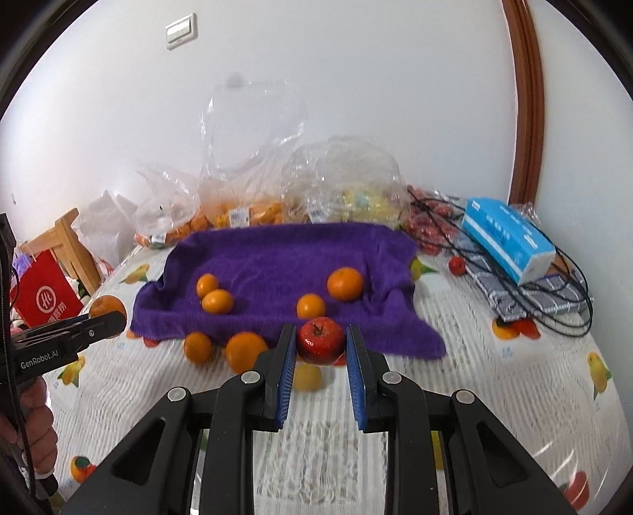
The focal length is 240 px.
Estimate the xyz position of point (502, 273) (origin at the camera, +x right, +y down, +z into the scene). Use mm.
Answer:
(258, 6, 278)

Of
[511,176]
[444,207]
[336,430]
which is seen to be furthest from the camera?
[511,176]

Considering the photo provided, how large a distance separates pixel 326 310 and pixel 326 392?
0.329 ft

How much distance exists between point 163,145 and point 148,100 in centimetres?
14.6

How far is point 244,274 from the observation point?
346 mm

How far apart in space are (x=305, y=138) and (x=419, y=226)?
1.003 ft

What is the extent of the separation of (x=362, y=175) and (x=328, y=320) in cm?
23.3

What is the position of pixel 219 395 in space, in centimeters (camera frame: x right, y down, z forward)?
(-3.3, 4.0, 6.6)

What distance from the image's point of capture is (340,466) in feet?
0.470

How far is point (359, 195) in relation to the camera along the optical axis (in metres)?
0.349

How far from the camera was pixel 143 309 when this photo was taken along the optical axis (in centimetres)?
24.9

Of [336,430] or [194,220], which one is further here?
[194,220]

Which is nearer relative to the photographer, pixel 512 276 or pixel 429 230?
pixel 512 276

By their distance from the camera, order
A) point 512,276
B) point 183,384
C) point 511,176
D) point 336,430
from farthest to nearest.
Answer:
point 511,176 > point 512,276 > point 183,384 > point 336,430

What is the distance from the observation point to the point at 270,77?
390 millimetres

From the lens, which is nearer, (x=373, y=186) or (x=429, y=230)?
(x=373, y=186)

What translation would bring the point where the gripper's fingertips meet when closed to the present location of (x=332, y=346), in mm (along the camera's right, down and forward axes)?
(4, -1, -20)

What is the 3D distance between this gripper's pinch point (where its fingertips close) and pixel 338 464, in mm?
117

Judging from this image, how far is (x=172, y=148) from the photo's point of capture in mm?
488

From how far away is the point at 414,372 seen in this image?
208 mm

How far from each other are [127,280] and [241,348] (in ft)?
1.178

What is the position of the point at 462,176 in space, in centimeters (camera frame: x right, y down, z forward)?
(33.5, -21.9, 47.7)

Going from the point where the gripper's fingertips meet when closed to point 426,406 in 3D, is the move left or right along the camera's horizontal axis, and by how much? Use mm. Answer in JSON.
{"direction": "right", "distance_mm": 31}

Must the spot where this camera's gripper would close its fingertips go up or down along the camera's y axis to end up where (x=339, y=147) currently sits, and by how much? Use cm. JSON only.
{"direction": "up", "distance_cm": 17.4}

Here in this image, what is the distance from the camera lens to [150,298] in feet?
0.904

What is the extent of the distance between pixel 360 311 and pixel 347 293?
0.026 meters

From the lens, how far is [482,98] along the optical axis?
35.4 cm
